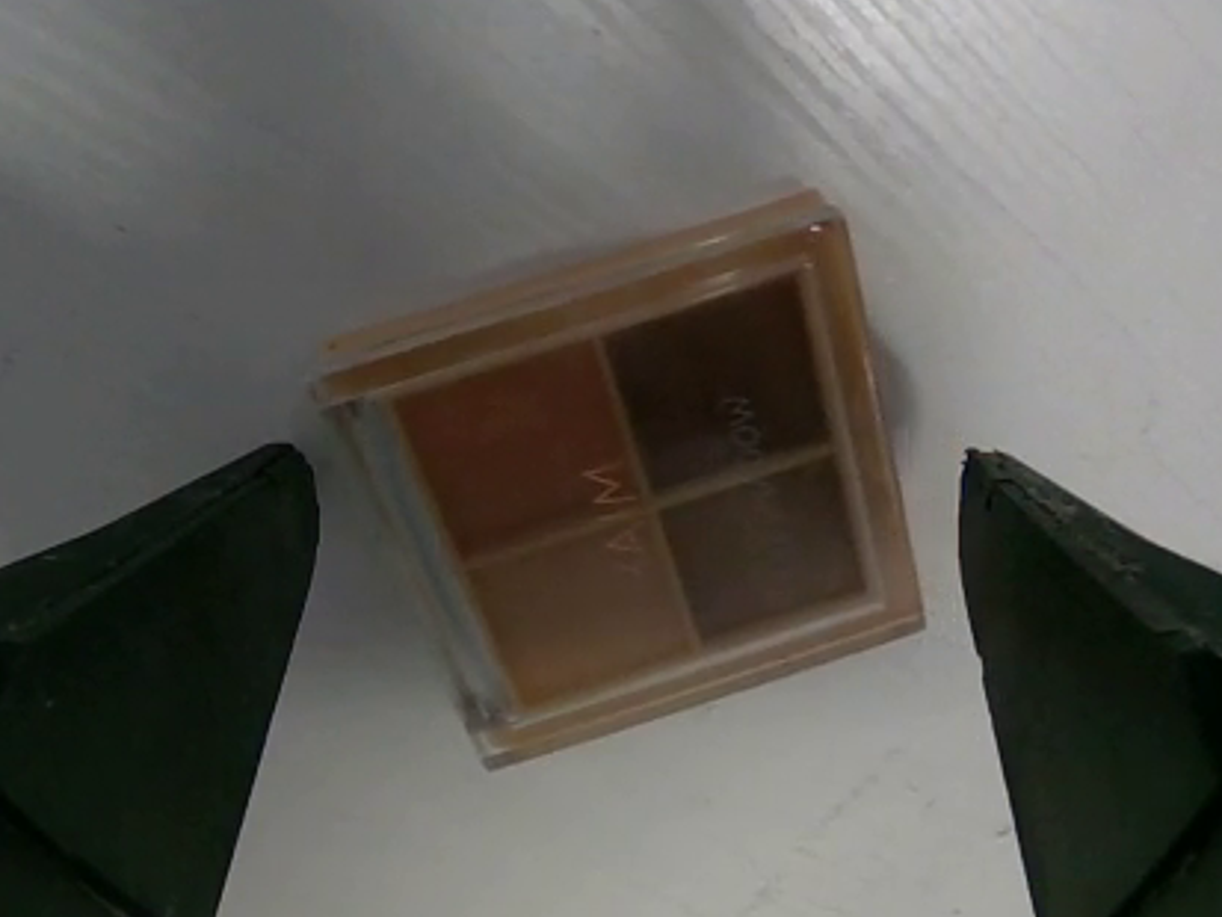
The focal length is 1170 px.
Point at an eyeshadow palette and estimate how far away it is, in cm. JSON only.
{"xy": [625, 454], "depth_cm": 15.2}
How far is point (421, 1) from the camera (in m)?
0.13
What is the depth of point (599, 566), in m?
0.16
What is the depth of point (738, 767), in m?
0.19
